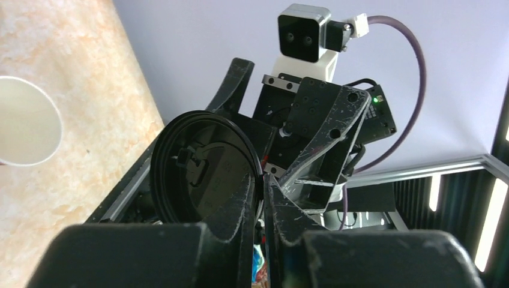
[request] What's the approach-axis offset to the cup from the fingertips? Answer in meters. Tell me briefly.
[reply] About 0.128 m.
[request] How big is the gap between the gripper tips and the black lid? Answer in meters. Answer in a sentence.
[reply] I'd put it at 0.047 m.
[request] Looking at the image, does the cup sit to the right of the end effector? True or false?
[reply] false
